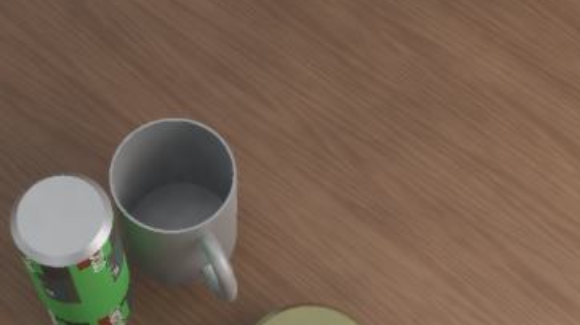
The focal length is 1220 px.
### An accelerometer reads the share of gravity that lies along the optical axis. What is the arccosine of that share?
26 deg

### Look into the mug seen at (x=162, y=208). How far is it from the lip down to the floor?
3.3 inches

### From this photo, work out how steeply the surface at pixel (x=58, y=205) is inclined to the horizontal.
0 deg

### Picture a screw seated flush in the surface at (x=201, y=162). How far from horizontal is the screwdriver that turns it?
1 deg

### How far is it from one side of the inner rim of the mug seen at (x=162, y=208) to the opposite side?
2.7 inches

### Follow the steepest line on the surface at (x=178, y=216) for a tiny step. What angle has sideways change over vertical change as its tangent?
90 deg

